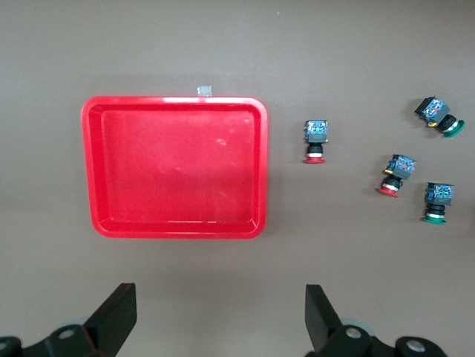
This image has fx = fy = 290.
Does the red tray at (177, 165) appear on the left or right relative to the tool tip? left
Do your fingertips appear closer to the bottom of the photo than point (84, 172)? Yes
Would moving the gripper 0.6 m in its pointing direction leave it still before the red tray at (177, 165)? No
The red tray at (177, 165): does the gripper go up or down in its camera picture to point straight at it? up
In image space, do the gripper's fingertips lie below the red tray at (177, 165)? Yes
